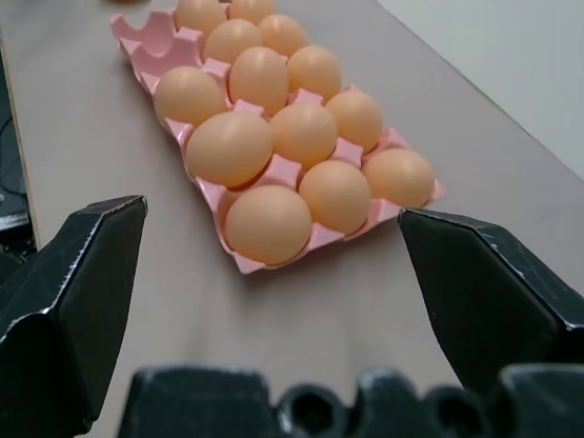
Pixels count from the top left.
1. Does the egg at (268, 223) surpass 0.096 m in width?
Nope
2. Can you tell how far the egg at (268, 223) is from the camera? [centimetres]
19.3 cm
